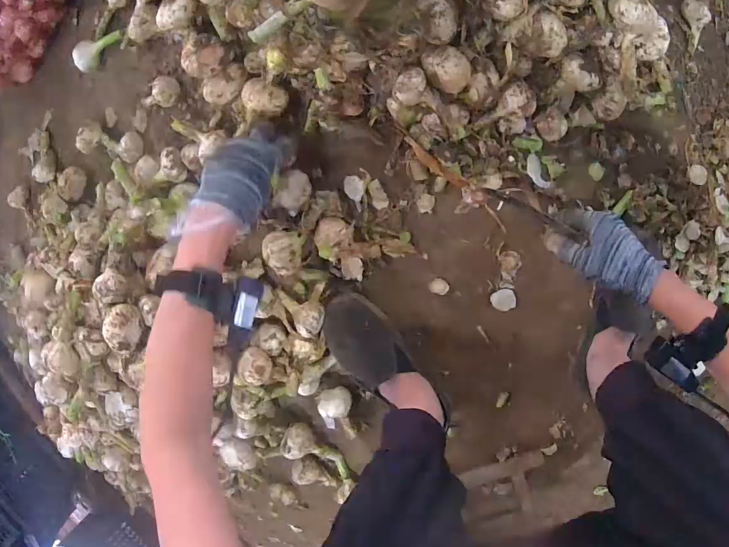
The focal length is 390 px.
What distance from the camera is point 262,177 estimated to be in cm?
37.9

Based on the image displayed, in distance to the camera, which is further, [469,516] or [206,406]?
[469,516]

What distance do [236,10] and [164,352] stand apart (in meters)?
0.32

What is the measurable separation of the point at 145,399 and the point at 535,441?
0.57 meters

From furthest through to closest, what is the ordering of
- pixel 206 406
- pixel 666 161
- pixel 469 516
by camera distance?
pixel 469 516
pixel 666 161
pixel 206 406

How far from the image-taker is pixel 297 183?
47.3 centimetres

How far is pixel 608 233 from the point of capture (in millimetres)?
317

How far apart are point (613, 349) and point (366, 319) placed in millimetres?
317

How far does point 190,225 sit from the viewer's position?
1.124 feet

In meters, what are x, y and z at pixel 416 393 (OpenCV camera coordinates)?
(0.065, 0.156, 0.485)

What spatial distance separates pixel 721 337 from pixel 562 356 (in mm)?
271

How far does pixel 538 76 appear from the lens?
0.37m

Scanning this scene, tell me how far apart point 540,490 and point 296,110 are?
2.388ft

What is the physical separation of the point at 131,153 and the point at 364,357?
1.513 ft

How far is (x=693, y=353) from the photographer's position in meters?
0.27

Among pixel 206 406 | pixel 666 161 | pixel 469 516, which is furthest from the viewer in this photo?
pixel 469 516

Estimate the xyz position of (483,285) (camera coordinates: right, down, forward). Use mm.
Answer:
(155, 17, 493)

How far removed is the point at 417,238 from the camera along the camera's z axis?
489 mm

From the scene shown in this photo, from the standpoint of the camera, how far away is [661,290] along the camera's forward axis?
289 millimetres

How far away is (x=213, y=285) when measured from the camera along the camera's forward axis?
34.4 centimetres

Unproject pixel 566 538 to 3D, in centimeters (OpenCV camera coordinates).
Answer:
(26.9, 38.4, 40.1)
